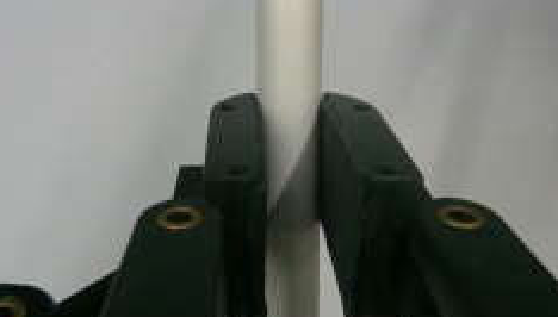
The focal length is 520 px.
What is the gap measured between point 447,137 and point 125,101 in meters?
0.152

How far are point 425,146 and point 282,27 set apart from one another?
0.161 meters

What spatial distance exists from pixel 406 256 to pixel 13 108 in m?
0.232

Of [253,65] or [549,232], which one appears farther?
[253,65]

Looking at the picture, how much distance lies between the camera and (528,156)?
0.235 m

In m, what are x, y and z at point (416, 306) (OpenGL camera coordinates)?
(0.020, -0.022, -0.077)

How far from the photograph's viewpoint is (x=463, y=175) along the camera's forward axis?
0.232 meters

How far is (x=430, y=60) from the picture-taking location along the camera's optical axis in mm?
252

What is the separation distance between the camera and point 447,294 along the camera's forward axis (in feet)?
0.208

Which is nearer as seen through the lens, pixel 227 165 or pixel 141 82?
pixel 227 165

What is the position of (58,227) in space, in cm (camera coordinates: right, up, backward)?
(-10.0, -3.1, -22.8)

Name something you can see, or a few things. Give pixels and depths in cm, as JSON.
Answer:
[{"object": "slim white pen", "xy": [289, 29], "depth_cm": 9.2}]

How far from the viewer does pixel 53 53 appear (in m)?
0.261

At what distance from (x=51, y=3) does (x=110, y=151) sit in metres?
0.096

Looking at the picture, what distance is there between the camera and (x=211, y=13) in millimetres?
266

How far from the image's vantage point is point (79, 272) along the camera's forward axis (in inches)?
8.68

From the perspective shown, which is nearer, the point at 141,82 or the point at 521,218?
the point at 521,218

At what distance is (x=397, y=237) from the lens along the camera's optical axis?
0.078m
